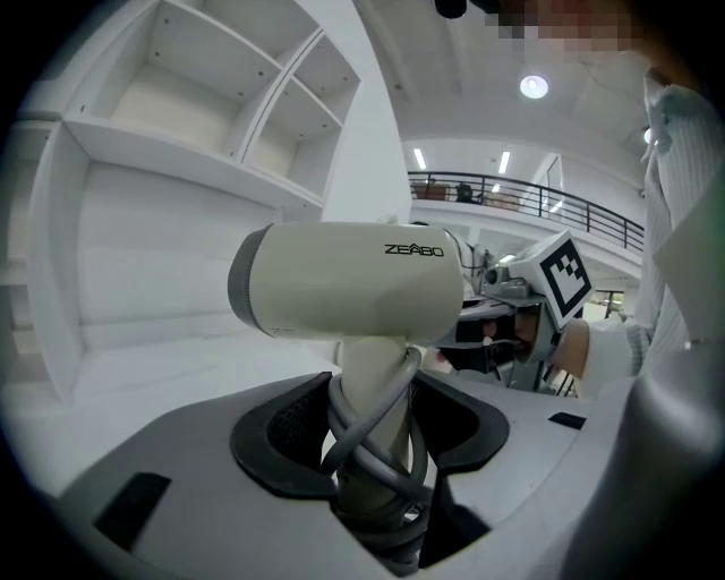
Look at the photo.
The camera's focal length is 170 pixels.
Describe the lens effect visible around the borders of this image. The view has strong fisheye distortion, with the corners darkened to black.
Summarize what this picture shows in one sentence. A fisheye view shows a cream hair dryer with its cord wrapped around the handle, held between dark gripper pads in front of white shelves, with a black-and-white marker cube and a balcony railing behind.
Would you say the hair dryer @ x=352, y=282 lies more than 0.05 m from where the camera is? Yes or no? yes
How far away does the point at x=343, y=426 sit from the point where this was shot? ~0.069 m
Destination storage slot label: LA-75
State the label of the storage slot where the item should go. LA-75
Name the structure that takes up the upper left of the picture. White shelving unit
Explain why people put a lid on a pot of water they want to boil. A lid traps heat and steam, so the water boils faster.
